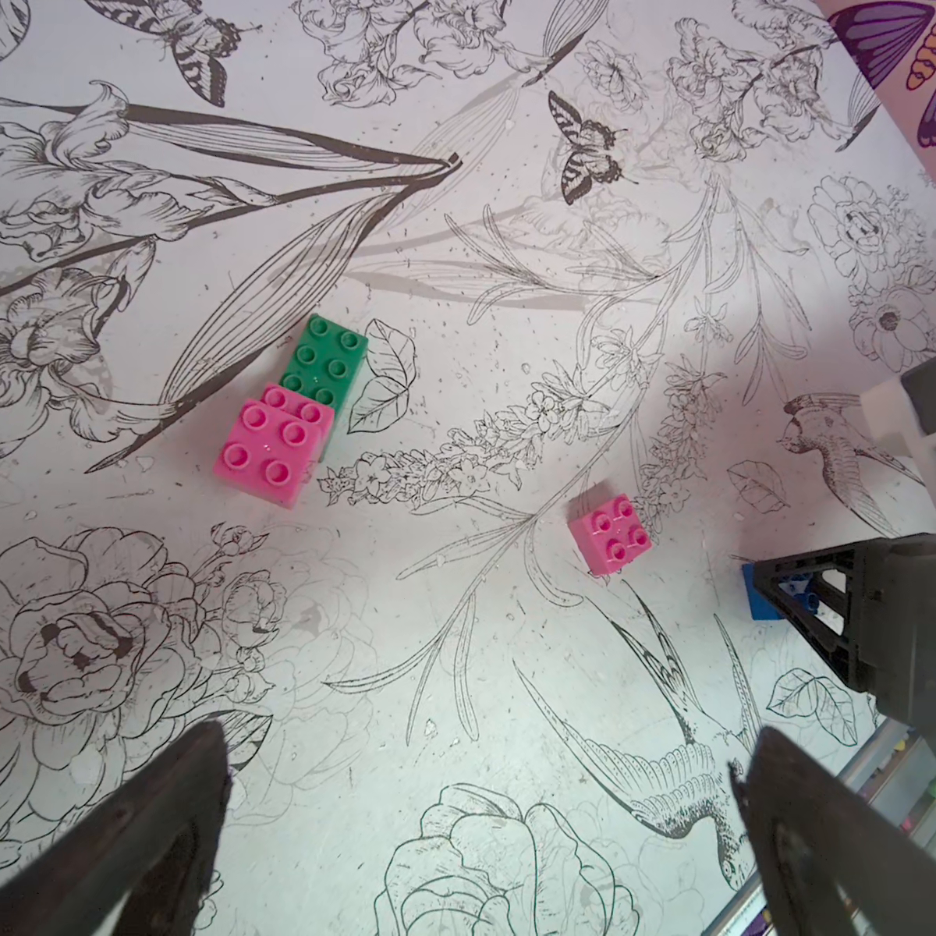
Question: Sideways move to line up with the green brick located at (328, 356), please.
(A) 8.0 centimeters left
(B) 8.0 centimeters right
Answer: A

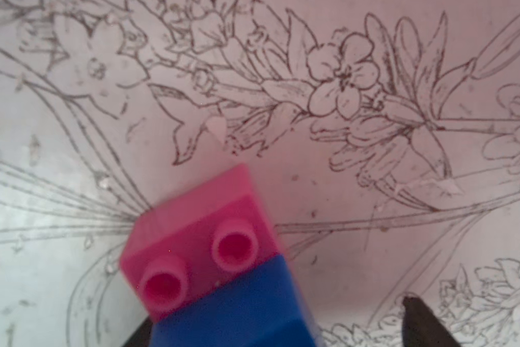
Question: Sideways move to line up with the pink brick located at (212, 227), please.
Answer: 1.8 centimeters left.

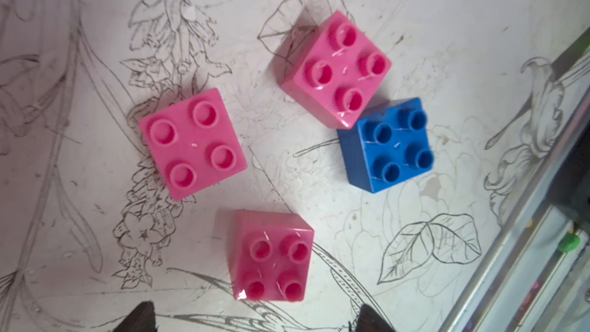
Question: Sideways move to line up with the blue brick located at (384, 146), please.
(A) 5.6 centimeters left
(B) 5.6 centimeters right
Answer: B

